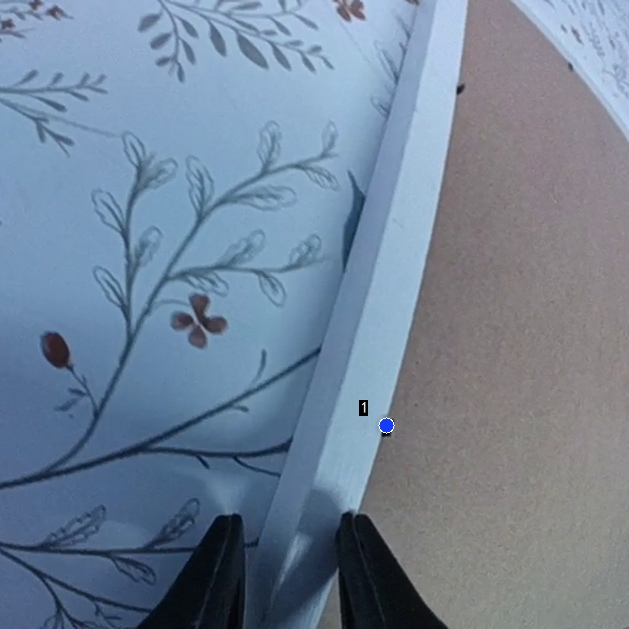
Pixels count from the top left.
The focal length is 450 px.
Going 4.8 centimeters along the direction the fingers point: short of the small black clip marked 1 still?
No.
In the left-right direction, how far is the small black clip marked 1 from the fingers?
Right 2.6 centimeters.
